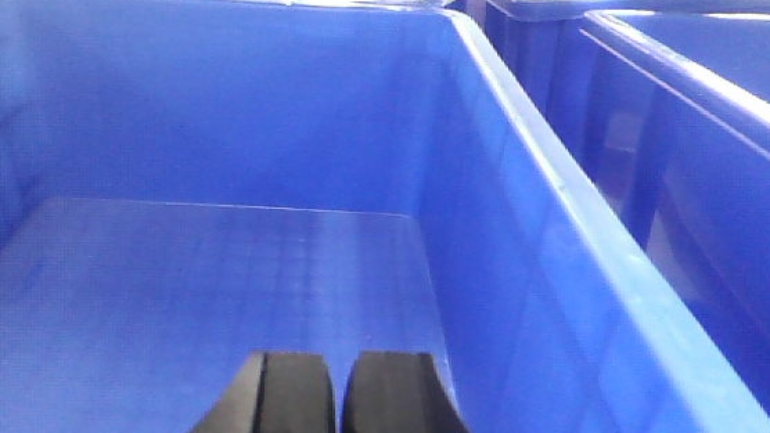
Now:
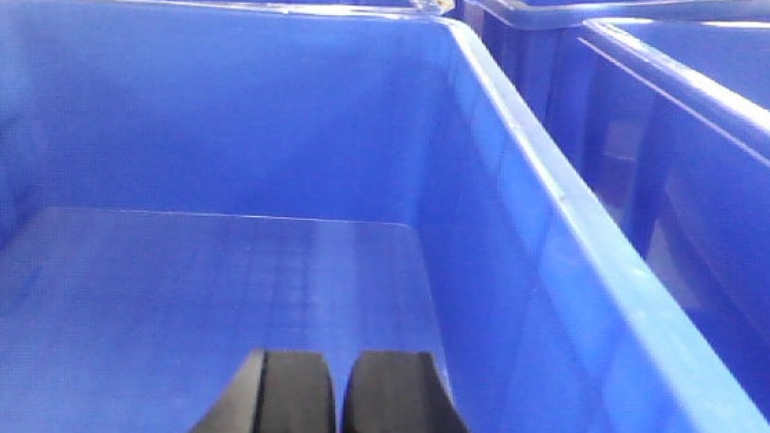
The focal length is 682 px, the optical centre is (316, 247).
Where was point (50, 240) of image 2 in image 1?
[55, 230]
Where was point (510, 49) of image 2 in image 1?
[511, 40]
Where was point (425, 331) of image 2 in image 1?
[427, 321]
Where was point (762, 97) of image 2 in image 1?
[762, 89]
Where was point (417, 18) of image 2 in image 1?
[419, 10]
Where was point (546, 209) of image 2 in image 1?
[546, 198]
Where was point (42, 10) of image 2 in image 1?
[47, 2]
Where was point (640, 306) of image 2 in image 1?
[636, 291]
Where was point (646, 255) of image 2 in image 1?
[644, 244]
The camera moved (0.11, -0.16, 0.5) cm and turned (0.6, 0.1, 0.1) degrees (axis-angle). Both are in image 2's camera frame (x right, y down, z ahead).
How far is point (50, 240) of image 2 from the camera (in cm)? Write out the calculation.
Same point in image 1: (55, 230)
Lens distortion: small
Without the rotation = (55, 230) rotated by (-0.6, -0.1, -0.1) degrees = (54, 238)
Disparity in x = 54 - 50 = 4 px, too small to triangulate
Depth ≈ 48.8 cm
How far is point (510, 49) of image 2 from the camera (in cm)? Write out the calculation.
Same point in image 1: (511, 40)
Lens distortion: small
Without the rotation = (511, 40) rotated by (-0.6, -0.1, -0.1) degrees = (509, 48)
Disparity in x = 509 - 510 = -1 px, too small to triangulate
Depth ≈ 57.7 cm
